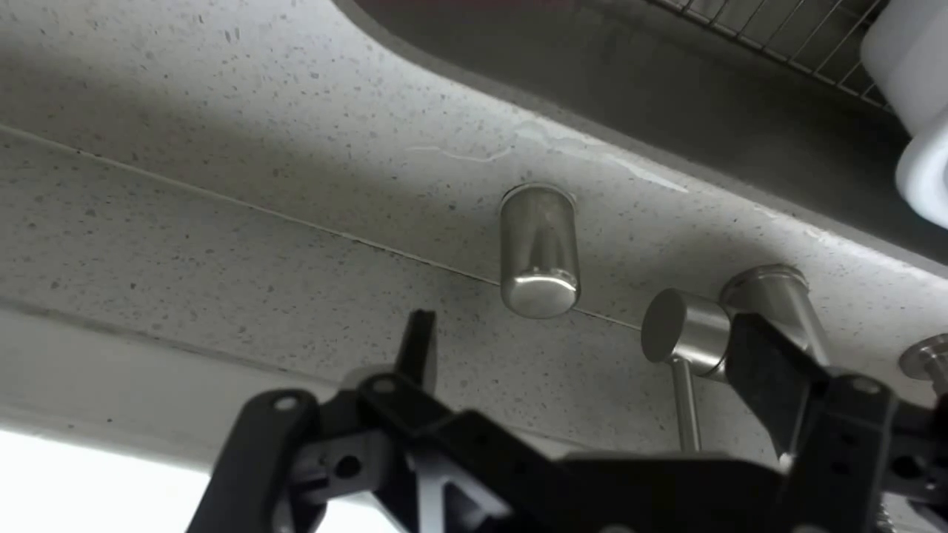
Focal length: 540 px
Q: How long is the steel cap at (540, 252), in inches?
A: 3.0 inches.
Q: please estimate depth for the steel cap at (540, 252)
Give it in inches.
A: 10.9 inches.
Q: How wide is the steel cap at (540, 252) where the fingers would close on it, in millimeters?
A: 40 millimeters.
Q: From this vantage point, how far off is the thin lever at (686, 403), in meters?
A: 0.283 meters.
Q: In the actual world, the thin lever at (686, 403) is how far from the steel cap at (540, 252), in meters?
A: 0.110 meters.
